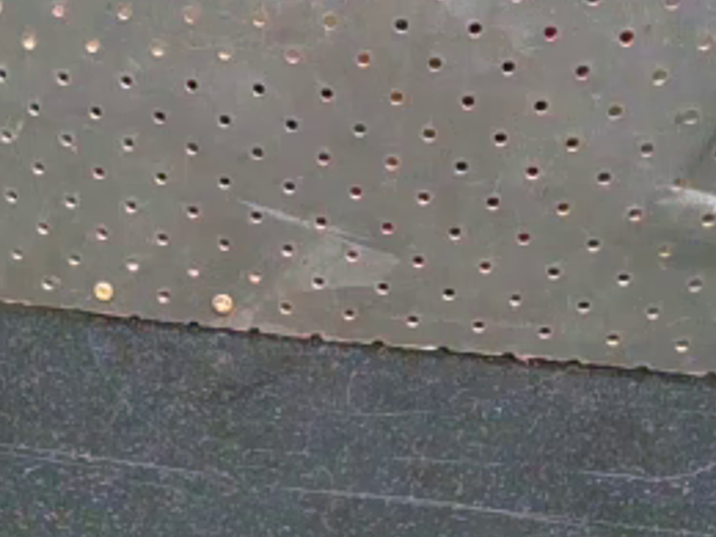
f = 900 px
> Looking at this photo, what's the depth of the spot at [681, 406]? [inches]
14.0 in
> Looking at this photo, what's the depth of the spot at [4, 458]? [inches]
12.2 in
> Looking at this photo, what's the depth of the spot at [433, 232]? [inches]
13.9 in
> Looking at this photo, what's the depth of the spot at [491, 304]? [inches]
14.3 in
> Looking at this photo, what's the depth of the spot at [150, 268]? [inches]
14.5 in
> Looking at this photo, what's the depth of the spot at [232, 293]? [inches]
14.6 in
